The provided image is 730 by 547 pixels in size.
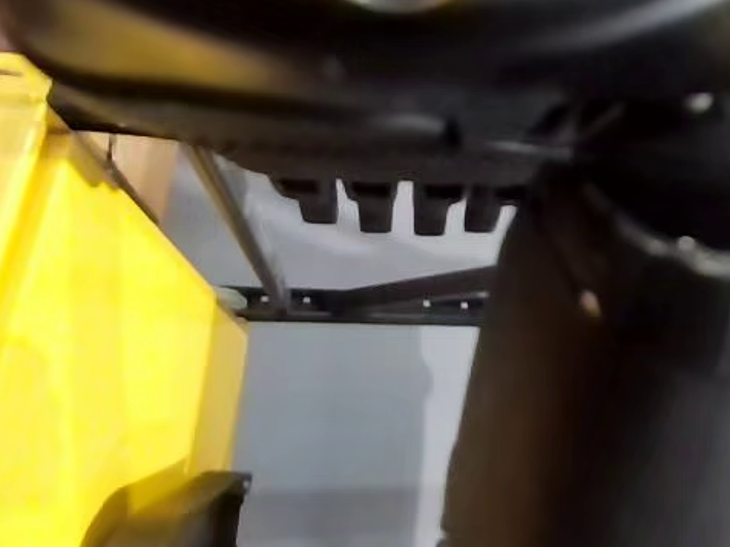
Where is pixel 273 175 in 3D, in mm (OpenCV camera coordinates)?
(-15, -16, 79)

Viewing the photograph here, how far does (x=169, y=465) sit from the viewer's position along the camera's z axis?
370mm

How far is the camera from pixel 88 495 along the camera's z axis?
0.249 metres

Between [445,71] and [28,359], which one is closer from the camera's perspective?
[445,71]

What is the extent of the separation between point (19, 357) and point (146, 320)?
0.399 feet

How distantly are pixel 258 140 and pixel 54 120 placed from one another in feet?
0.636

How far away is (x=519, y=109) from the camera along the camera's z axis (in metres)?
0.048

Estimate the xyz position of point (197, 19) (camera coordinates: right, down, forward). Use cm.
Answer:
(-1.5, -2.3, 4.3)

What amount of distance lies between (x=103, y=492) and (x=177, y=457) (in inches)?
4.95

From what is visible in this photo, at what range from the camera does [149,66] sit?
0.157 ft

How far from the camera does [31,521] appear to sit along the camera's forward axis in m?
0.201

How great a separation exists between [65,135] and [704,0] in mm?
238

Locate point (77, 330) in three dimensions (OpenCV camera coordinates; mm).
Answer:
(-136, 27, 231)

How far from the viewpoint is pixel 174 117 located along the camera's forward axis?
0.055 metres

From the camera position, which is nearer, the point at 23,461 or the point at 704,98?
the point at 704,98

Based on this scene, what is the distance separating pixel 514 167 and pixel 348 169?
0.025m

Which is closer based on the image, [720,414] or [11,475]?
[720,414]

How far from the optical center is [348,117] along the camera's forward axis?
0.163 ft

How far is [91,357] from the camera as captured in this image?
245 millimetres

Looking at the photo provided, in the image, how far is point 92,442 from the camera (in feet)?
0.824

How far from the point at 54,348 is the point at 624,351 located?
236mm
